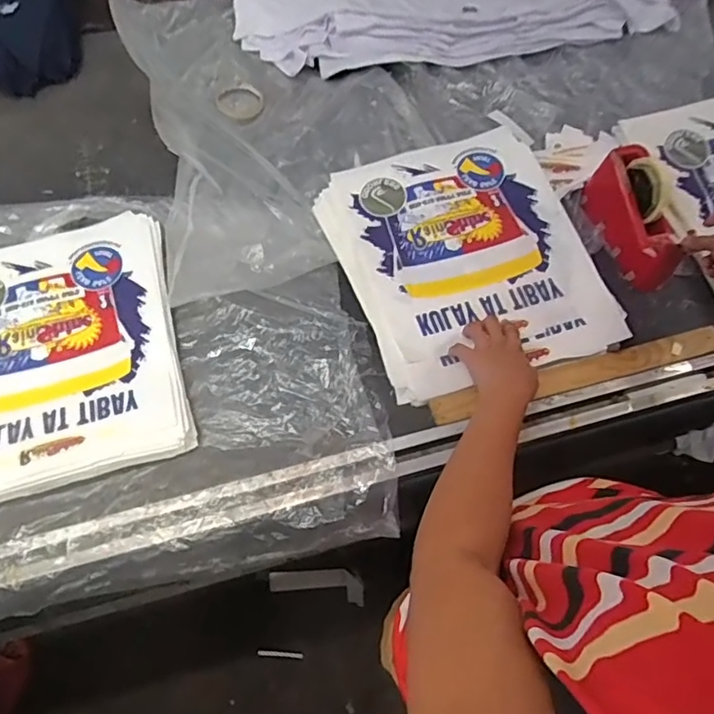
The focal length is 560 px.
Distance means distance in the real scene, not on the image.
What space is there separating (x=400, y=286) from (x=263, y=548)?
41.0 cm

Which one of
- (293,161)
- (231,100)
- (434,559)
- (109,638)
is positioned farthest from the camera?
(109,638)

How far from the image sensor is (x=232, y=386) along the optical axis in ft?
2.602

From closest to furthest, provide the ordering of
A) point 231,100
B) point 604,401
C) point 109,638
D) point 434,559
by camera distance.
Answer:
point 434,559, point 604,401, point 231,100, point 109,638

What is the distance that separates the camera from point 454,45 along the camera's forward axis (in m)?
1.013

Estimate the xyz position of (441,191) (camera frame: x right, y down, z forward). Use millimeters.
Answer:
(134, -263, 885)

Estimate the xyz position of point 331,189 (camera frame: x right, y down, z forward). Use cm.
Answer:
(-4.2, -27.0, 89.8)

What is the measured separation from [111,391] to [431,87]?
0.749 m

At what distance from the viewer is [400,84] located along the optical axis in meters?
0.996

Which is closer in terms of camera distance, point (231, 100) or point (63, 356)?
point (63, 356)

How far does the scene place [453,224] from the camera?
2.817 ft

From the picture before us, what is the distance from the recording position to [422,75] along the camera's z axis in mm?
1004

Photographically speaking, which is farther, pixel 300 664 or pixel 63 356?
pixel 300 664

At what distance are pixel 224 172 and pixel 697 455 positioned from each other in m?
1.270

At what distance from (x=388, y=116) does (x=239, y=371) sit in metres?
0.522

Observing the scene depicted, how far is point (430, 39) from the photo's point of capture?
3.298 feet

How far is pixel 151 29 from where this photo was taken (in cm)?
110.2

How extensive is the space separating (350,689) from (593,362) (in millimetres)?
1052

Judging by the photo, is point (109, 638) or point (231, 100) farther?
point (109, 638)

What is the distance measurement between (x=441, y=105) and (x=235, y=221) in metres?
0.429

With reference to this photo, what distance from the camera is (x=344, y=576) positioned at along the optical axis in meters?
1.418

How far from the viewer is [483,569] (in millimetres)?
414

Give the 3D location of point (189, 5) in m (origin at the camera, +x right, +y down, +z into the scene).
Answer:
(-0.337, -0.707, 1.120)
